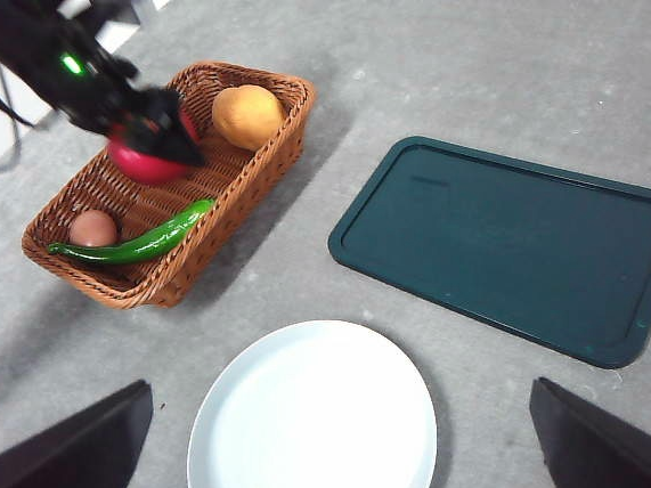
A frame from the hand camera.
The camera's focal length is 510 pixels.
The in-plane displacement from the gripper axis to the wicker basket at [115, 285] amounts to 20.1 cm left and 10.6 cm down.
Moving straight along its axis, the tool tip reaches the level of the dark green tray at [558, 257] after 28.6 cm.
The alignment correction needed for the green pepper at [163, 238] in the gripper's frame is 16.9 cm left and 7.6 cm down.
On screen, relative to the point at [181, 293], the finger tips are lower.
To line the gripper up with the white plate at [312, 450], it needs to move 2.1 cm left.
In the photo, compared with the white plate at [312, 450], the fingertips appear higher.
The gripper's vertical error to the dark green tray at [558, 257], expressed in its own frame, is 6.7 cm down.
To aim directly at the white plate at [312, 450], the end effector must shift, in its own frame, down.
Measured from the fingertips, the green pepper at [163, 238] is 40.8 cm away.
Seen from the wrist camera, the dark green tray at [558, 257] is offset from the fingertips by 17.4 cm right.
